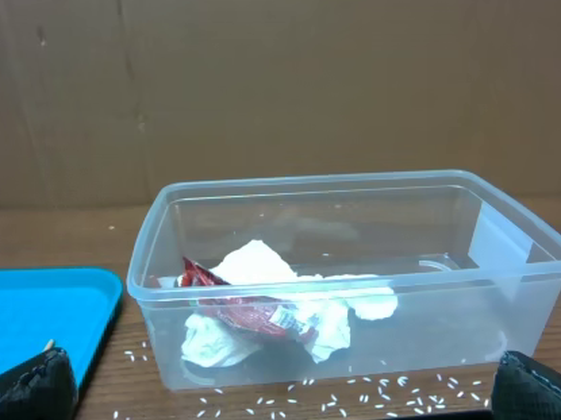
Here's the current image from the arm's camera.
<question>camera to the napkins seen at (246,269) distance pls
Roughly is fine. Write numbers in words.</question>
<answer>Four hundred thirty-three millimetres</answer>
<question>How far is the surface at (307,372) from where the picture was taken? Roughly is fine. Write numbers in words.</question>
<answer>Three hundred twenty-nine millimetres</answer>
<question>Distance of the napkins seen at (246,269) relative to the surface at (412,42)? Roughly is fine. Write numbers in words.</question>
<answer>Three hundred fifty-nine millimetres</answer>
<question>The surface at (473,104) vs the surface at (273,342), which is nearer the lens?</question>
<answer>The surface at (273,342)</answer>
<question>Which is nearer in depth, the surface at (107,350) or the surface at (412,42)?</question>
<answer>The surface at (107,350)</answer>
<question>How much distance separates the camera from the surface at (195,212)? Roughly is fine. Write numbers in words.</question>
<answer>Four hundred thirty-eight millimetres</answer>
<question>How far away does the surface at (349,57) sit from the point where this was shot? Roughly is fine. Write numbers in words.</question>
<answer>Five hundred sixty-one millimetres</answer>
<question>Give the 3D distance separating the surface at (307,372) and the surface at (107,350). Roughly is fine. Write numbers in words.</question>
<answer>One hundred sixty-nine millimetres</answer>
